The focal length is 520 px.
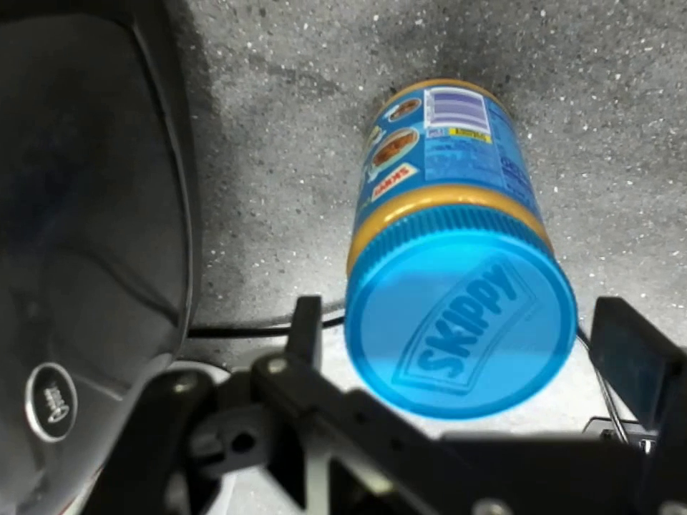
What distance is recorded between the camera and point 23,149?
6.49 inches

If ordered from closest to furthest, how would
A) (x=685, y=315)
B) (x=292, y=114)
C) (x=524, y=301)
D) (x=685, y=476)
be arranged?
1. (x=685, y=476)
2. (x=524, y=301)
3. (x=292, y=114)
4. (x=685, y=315)

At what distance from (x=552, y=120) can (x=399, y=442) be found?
214 millimetres

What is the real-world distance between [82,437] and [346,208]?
0.168 meters

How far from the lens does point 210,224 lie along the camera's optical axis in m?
0.314

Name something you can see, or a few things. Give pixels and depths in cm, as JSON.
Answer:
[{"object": "peanut butter jar", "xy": [450, 143], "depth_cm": 19.2}, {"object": "blue lid", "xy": [460, 328], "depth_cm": 16.4}]

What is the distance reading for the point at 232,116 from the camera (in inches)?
10.54

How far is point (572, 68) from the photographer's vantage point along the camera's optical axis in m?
0.235

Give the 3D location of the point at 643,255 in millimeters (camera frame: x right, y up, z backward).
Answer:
(174, 1, -300)

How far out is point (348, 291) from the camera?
0.556 feet

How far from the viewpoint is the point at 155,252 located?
0.250 metres

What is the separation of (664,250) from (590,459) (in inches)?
9.97

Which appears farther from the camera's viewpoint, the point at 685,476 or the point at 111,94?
the point at 111,94

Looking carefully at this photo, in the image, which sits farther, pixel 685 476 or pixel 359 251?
pixel 359 251

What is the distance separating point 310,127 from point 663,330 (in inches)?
10.34

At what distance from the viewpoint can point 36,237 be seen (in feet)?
0.571

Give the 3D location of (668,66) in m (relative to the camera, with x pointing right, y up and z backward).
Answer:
(0.145, 0.085, -0.231)

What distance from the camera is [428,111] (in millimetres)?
214
